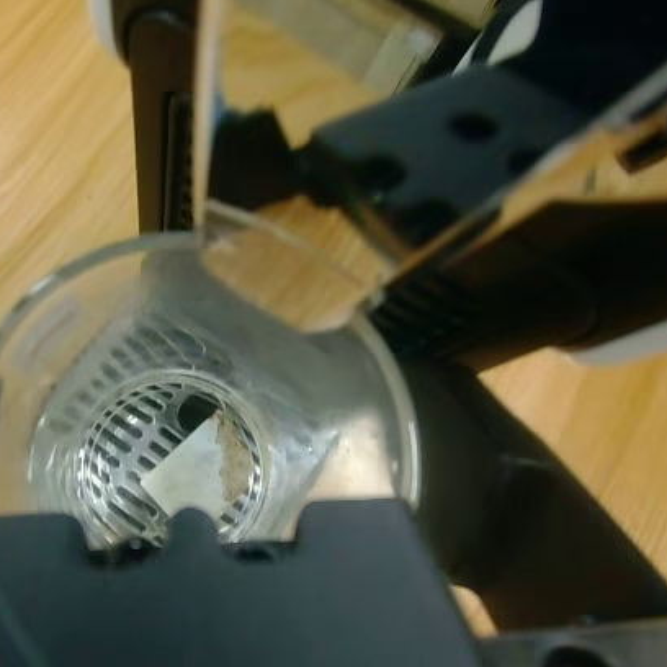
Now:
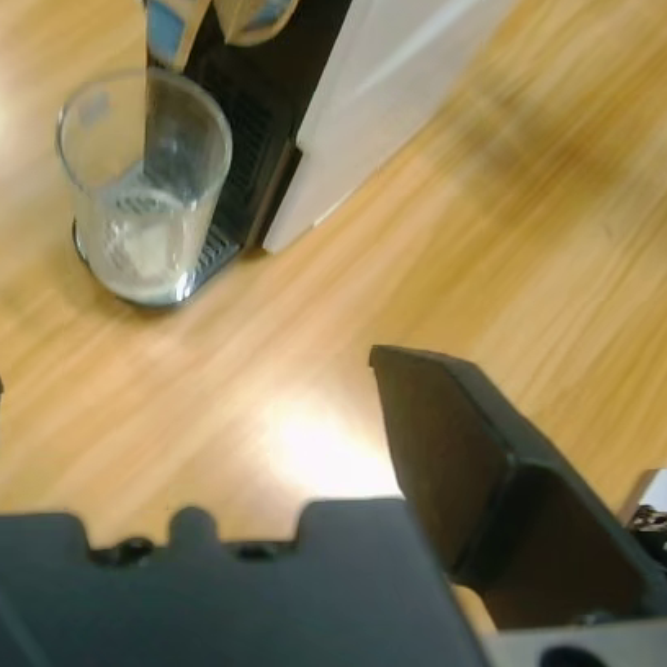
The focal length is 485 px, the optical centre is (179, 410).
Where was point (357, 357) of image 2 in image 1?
hidden
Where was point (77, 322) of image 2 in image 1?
hidden
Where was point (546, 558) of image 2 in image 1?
on the gripper
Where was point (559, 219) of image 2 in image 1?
out of view
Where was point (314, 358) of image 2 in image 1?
hidden
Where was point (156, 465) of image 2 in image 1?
out of view
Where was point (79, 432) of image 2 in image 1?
out of view
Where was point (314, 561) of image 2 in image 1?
on the gripper
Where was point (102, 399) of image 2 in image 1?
out of view
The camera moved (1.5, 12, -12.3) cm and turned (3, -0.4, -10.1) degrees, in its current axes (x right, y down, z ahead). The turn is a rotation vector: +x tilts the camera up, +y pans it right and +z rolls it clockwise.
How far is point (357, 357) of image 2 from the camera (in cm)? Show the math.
Same point in image 1: hidden, so can't triangulate
Depth by eye ≈ 30.3 cm
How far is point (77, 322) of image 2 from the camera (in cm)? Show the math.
Same point in image 1: hidden, so can't triangulate
Depth by eye ≈ 28.9 cm
